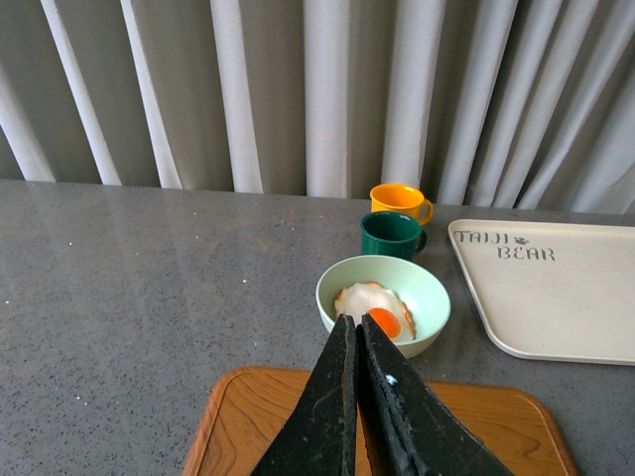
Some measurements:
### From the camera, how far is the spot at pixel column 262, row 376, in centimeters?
35 cm.

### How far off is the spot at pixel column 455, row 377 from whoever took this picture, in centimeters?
37 cm.

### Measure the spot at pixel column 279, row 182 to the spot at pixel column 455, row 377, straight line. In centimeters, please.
45 cm.

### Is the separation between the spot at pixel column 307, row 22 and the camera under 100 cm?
Yes.

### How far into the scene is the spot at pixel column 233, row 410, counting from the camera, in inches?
13 in.

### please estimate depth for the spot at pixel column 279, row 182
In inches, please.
28 in.

